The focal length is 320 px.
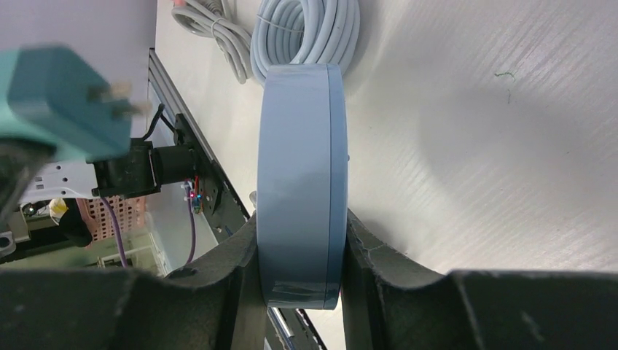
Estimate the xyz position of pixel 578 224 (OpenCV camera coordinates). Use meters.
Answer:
(0.134, 0.024, 0.154)

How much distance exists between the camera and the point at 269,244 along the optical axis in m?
0.10

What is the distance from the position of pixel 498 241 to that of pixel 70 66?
22.2 centimetres

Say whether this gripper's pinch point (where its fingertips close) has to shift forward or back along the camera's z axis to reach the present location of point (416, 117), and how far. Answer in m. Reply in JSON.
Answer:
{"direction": "forward", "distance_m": 0.064}

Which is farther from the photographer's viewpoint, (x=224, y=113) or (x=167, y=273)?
(x=167, y=273)

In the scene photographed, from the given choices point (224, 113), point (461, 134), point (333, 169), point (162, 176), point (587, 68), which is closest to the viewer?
point (333, 169)

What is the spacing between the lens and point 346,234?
0.11 m

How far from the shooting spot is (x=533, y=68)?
0.16m

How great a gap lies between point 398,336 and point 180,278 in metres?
0.04

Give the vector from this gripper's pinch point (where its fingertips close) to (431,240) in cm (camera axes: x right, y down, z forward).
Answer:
(8.9, 2.9, 7.0)

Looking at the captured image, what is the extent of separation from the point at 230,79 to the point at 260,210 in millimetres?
355

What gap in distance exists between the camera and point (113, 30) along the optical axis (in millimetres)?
619

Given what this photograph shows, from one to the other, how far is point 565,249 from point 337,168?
14.5cm

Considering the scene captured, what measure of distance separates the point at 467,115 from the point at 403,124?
0.04m

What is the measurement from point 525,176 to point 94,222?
0.99m

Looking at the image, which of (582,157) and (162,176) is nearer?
(582,157)

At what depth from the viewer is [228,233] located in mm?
487

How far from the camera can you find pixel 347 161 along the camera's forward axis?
0.10 metres

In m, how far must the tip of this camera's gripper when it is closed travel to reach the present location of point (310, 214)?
0.05

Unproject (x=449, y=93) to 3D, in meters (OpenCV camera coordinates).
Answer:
(0.088, -0.051, 0.194)

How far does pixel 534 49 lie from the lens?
15.7 centimetres

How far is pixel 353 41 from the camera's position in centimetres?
23.8

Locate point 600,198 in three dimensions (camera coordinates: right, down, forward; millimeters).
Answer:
(138, 11, 147)

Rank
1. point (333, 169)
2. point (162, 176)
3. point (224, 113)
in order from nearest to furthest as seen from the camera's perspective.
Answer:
point (333, 169) → point (224, 113) → point (162, 176)

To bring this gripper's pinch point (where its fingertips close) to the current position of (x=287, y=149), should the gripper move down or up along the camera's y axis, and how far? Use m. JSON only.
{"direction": "up", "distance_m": 0.025}

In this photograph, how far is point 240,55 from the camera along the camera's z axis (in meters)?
0.33

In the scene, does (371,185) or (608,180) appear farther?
(371,185)
